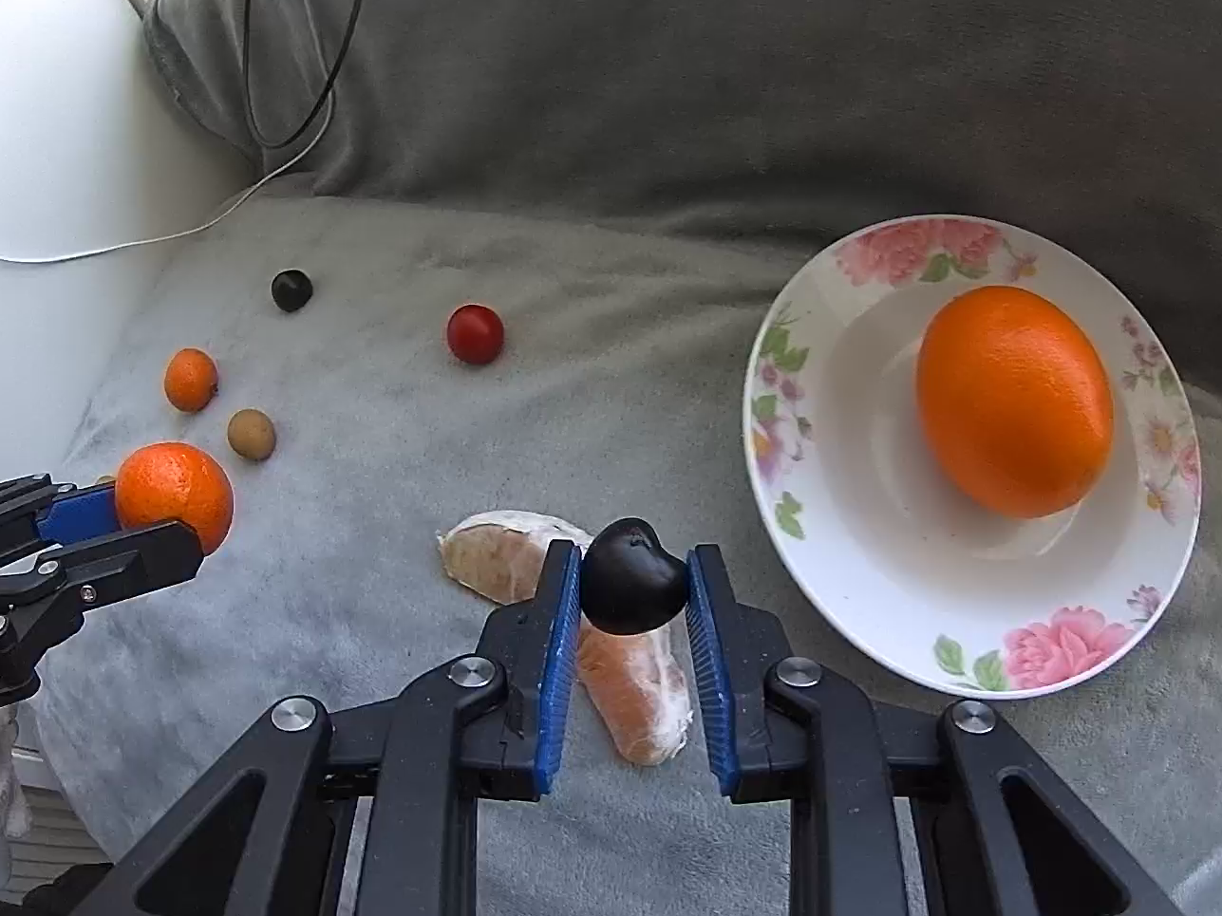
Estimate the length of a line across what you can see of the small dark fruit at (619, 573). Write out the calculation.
Actual size ≈ 2.3 cm
Opposite edges: (592, 542), (665, 624)
Size in pixels = √((665 − 592)² + (624 − 542)²) = 110 px
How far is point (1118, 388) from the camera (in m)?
0.166
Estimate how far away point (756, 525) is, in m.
0.195
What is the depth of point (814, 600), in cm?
15.0
